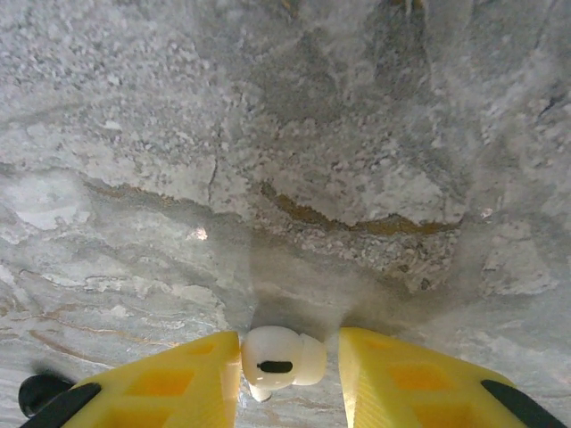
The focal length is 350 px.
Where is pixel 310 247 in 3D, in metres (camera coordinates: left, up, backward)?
(-0.005, -0.007, -0.078)

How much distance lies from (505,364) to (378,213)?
56mm

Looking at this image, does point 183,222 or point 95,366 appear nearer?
point 183,222

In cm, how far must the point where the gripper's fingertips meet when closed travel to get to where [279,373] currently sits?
0.8

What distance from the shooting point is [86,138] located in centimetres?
7.3

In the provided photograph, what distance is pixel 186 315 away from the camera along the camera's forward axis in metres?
0.098

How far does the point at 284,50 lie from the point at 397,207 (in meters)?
0.036

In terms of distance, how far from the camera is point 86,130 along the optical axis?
2.82 inches

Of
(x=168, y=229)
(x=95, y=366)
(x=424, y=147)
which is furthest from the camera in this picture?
(x=95, y=366)

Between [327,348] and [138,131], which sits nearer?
[138,131]

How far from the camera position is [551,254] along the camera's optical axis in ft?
0.227

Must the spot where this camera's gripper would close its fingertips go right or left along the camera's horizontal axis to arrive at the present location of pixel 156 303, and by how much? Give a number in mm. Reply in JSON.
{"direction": "left", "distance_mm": 38}

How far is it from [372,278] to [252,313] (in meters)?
0.034

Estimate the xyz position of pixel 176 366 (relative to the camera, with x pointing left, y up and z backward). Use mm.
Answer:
(23, -31, -71)

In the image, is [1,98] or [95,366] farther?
[95,366]

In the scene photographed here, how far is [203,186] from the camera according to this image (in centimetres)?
7.4

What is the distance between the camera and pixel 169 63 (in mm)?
62

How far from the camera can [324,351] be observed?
93 mm

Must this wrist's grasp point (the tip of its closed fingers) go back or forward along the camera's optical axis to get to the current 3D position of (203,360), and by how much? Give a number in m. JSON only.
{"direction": "back", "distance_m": 0.020}

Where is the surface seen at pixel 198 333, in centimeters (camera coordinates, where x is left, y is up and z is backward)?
(2.6, -3.5, -10.2)

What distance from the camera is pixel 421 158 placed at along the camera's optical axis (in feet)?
0.208

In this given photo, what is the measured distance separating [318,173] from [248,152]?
0.014 m

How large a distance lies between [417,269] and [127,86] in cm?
7.0

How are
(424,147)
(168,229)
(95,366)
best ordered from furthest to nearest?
(95,366) > (168,229) > (424,147)

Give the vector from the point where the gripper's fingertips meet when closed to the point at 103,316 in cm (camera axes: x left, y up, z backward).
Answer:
(5.7, 0.4, -1.3)

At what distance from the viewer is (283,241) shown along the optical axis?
0.258ft

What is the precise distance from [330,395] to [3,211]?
0.106m
